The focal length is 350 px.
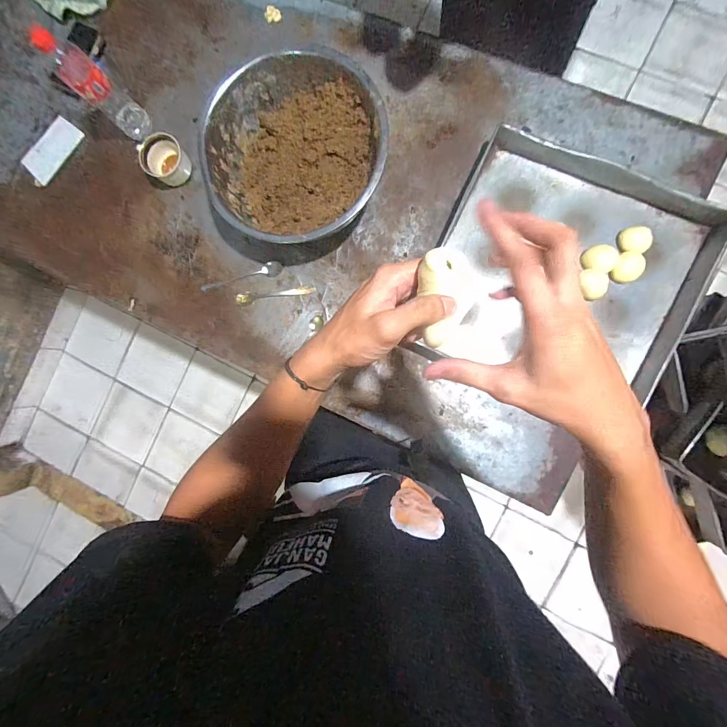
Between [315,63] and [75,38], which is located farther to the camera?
[75,38]

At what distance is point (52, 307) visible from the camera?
1.571 metres

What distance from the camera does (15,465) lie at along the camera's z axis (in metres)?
1.664

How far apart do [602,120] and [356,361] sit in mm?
794

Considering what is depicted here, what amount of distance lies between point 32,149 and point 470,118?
1037 mm

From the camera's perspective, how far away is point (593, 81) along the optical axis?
1.471 metres

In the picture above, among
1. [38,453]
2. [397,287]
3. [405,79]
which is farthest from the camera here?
[38,453]

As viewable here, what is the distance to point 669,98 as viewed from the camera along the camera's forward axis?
1366 mm

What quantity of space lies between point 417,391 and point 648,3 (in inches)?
73.59

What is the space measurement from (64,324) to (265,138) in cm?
153.5

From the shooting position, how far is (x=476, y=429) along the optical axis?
70.7 centimetres

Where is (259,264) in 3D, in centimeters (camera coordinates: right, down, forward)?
(-22.6, -21.6, 75.0)

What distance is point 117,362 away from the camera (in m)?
1.645

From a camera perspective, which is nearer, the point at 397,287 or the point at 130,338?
the point at 397,287

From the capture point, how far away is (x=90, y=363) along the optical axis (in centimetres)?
165.6

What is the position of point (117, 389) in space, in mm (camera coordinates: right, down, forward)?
(-1180, 124, 1659)

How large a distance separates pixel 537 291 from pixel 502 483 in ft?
1.902

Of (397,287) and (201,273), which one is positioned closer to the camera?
(397,287)

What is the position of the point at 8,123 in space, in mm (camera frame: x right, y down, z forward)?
(-870, -589, 847)

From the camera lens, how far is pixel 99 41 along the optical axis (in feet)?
2.649

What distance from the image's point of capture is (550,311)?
0.242 meters

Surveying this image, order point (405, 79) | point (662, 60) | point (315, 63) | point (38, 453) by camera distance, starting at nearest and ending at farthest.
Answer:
point (315, 63)
point (405, 79)
point (662, 60)
point (38, 453)

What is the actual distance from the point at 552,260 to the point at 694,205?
2.129ft
